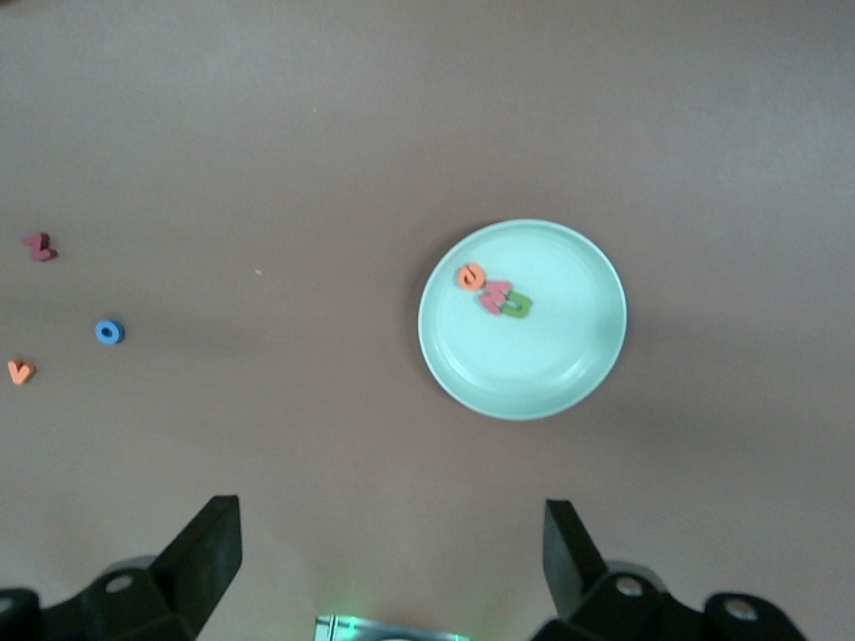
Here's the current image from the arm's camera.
[request] If I wanted my jaws lined up with the plate seen at <535, 375>, how far would I slide sideways (cm)? Just the number. Positive means right.
[reply] 12.1
[request] Distance from the jaw tips to the plate seen at <535, 375> along the approach axis (cm)? Just the number.
[reply] 36.2
